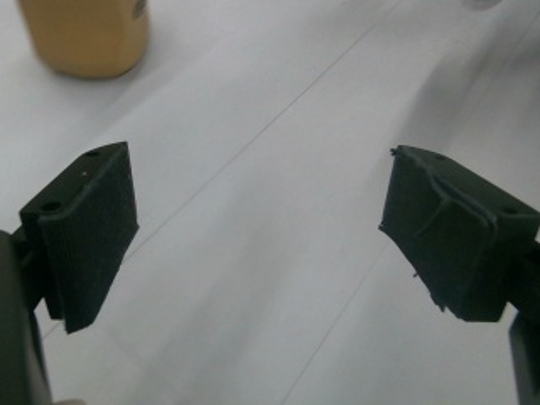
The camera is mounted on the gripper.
Operator: Guess how far the surface at (x=520, y=124) is from the lens. Use inches. A rough figure will do.
Robot: 10
Operator: In the actual world, the surface at (x=520, y=124) is how far from the surface at (x=108, y=248) (inches)? A rough figure will do.
Robot: 10
Operator: Distance between the surface at (x=475, y=282) and the surface at (x=208, y=39) please
Use inches. A rough figure will do.
Robot: 9
Operator: i need the depth for the surface at (x=208, y=39)
Use inches. A rough figure will do.
Robot: 10
Operator: How far does the camera sit from the surface at (x=363, y=110) (inches)? A rough figure will do.
Robot: 9
Operator: What's the depth of the surface at (x=463, y=334) in this frame (inches)? A rough figure will do.
Robot: 7
Operator: What's the distance from my viewpoint to the surface at (x=475, y=282) (inches)? A rough figure will do.
Robot: 3
Operator: Please report the distance between the lens and the surface at (x=108, y=248). Use inches. A rough figure will do.
Robot: 3
